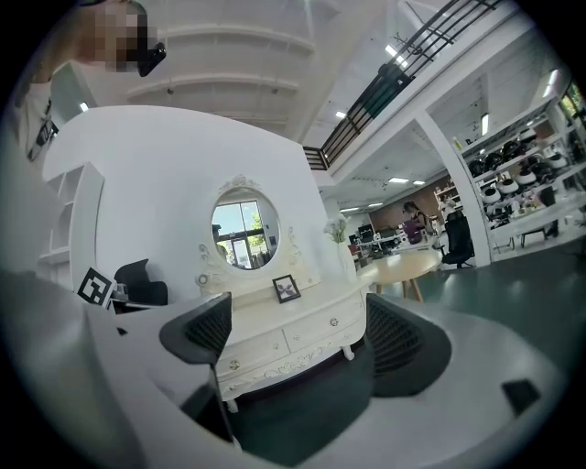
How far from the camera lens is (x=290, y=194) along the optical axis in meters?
1.11

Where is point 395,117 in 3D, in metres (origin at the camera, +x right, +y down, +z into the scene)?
(1.754, -1.974, 1.691)

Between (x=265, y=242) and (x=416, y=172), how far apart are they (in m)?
5.53

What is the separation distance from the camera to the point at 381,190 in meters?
4.66

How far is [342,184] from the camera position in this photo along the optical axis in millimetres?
3576

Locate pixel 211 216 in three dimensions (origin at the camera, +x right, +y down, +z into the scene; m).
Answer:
(-0.547, -0.091, 0.825)

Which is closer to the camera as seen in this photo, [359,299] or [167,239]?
[359,299]

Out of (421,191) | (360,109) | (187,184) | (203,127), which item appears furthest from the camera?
(421,191)

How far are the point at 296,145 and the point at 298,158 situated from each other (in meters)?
0.20

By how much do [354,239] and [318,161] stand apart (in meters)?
3.69

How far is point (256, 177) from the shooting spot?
102.7cm

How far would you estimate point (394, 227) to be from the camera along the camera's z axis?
4946 millimetres

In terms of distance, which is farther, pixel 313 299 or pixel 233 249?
pixel 233 249

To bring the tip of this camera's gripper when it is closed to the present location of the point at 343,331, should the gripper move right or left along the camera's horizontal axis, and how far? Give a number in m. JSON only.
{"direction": "right", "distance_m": 0.225}

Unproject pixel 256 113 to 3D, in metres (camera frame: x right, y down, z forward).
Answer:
(-1.108, -3.444, 3.269)

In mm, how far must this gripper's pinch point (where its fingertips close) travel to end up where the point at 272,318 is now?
493

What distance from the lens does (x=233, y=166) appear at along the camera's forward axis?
970mm

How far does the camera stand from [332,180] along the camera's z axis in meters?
3.48

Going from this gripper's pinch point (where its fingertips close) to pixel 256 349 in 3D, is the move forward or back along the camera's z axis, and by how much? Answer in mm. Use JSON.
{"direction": "forward", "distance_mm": 294}

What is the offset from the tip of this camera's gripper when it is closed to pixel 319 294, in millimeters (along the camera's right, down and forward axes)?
(128, 263, 536)

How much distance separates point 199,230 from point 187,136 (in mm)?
845

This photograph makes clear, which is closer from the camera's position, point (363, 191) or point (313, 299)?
point (313, 299)

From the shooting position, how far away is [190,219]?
0.76 meters

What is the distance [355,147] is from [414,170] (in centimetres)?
277.2

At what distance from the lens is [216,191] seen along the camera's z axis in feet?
2.85

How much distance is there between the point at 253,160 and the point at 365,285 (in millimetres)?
1182

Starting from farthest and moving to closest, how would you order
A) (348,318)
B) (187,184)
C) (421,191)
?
1. (421,191)
2. (187,184)
3. (348,318)
